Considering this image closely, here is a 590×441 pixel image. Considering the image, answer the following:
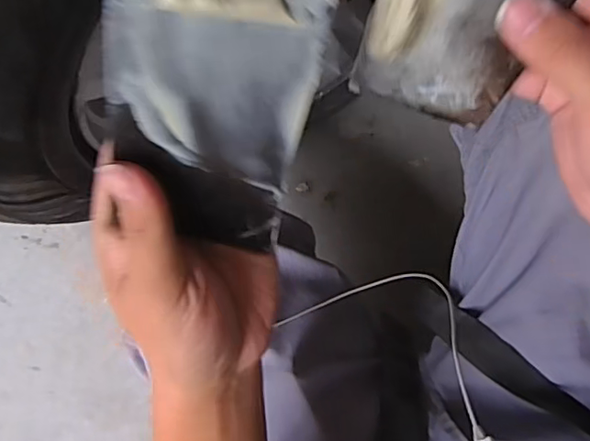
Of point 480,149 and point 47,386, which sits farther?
point 47,386

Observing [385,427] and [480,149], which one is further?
[480,149]

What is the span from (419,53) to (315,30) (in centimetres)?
8.7

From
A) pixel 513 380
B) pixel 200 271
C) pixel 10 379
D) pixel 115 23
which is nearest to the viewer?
pixel 115 23

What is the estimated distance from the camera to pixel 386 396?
1.508ft

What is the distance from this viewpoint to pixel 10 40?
249mm

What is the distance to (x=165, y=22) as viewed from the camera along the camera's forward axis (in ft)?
0.586

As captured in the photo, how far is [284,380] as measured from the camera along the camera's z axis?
44.2 cm

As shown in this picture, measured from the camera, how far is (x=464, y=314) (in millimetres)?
484

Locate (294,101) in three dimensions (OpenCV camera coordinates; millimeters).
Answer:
(0, -47, 213)

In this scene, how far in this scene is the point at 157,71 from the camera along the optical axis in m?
0.191

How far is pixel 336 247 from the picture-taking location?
0.788m

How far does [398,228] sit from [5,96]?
1.930 ft

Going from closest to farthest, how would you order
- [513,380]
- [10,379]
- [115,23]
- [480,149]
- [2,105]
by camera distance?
[115,23]
[2,105]
[513,380]
[480,149]
[10,379]

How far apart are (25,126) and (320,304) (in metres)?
0.282

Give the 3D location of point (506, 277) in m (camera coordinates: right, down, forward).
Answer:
(0.181, 0.047, 0.475)

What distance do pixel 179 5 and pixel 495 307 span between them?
0.389 meters

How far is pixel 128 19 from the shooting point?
17.7 cm

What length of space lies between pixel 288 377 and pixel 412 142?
43.2cm

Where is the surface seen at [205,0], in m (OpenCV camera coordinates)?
(-0.029, -0.072, 0.174)

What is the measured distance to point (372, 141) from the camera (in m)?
0.774

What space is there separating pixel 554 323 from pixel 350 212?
0.380 m
